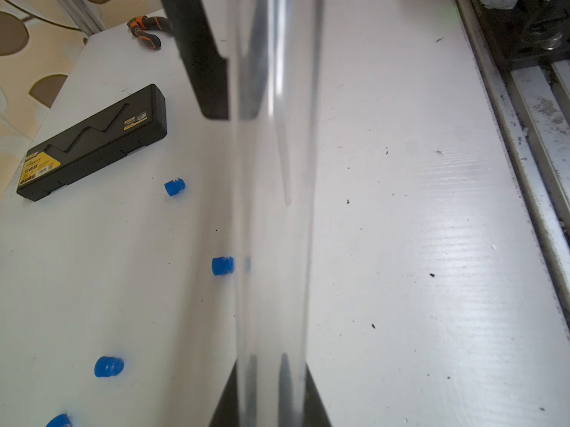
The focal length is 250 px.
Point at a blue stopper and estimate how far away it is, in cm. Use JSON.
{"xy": [110, 365], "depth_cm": 23.0}
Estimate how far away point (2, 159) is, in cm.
46.1
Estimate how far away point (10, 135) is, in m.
0.475
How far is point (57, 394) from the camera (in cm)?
24.7
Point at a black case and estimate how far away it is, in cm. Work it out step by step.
Location: (127, 125)
Endpoints: (19, 181), (165, 106)
Size in the image = sqrt((165 - 19)^2 + (181 - 106)^2) = 164 px
Real size: about 24.8 cm
Depth = focal length * real size / size in the image = 250 * 24.8 / 164 = 37.8 cm
